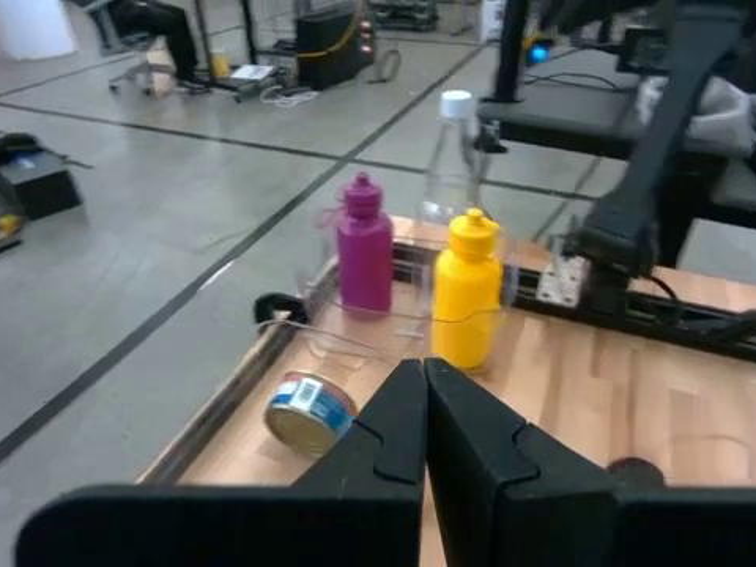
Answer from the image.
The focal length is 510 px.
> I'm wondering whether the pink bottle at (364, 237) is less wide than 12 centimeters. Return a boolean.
true
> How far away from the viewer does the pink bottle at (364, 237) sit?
61.6 centimeters
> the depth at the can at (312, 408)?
46.8 centimeters
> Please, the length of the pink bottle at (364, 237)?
18.0 centimeters
